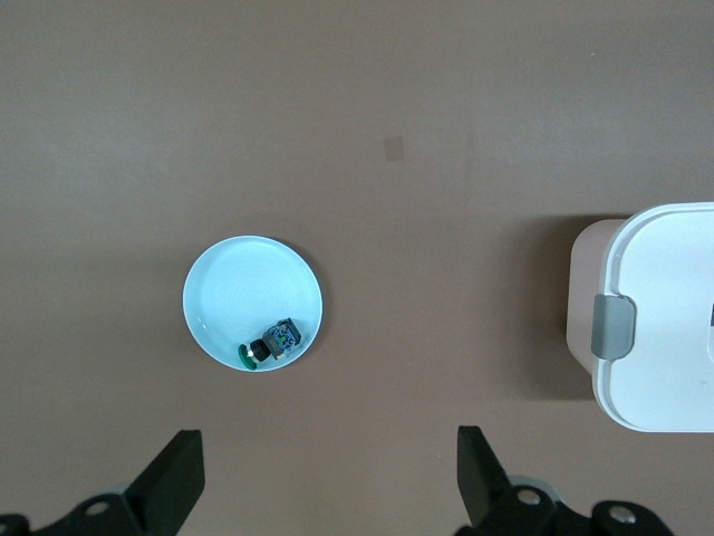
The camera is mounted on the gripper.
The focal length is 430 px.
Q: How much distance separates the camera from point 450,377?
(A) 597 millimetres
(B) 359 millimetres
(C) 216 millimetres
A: A
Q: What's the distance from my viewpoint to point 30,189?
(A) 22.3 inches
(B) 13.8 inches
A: A
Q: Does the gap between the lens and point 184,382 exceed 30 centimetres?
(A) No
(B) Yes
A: B
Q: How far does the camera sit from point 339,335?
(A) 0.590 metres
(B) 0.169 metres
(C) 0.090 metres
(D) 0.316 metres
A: A
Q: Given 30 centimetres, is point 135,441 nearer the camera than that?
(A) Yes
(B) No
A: B
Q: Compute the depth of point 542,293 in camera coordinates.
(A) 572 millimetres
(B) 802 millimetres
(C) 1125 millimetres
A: A
